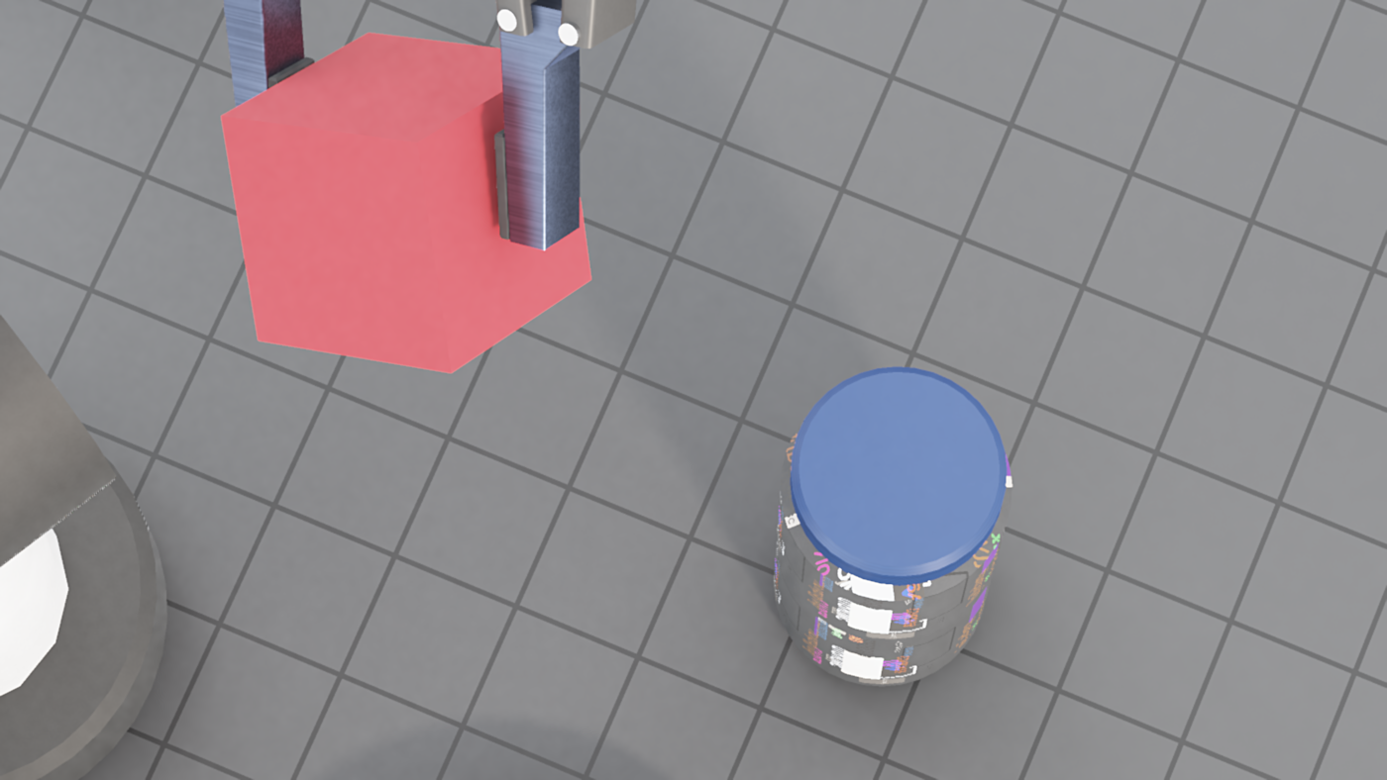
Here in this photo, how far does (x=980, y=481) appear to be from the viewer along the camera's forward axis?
1209mm

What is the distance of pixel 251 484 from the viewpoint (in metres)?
1.350

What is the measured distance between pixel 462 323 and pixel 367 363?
0.379 meters

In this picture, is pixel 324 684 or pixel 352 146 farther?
pixel 324 684

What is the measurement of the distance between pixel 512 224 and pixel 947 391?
0.257m

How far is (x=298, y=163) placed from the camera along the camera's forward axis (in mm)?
982

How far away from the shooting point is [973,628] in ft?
4.329

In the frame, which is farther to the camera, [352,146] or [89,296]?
[89,296]

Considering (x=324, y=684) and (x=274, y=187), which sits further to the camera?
(x=324, y=684)

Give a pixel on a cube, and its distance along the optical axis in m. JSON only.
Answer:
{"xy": [386, 208], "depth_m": 0.973}

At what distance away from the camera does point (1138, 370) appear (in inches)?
53.47

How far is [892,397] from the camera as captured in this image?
121.4 centimetres

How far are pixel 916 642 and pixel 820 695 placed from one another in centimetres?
6.5

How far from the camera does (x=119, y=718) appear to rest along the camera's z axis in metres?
1.309

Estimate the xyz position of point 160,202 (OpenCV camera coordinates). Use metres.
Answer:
(-0.154, -0.054, 1.371)

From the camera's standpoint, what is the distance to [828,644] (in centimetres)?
129.5

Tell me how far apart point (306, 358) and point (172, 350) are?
3.9cm

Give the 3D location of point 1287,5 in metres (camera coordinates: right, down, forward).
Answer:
(0.174, -0.113, 1.387)
